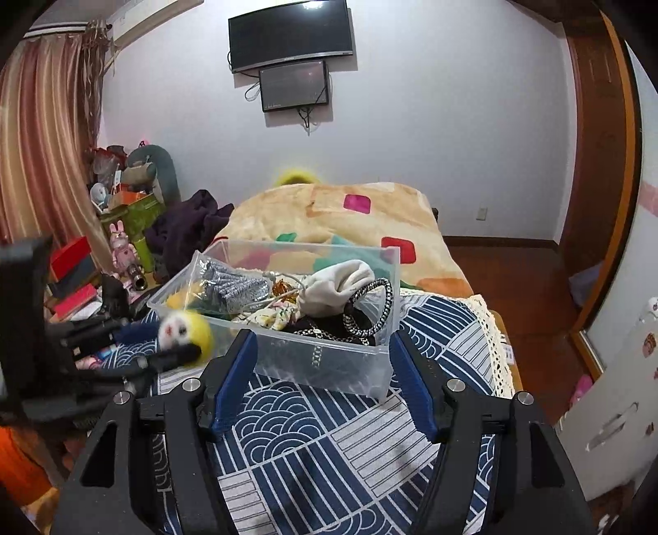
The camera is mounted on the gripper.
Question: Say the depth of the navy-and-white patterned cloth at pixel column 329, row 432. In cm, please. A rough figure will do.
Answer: roughly 18 centimetres

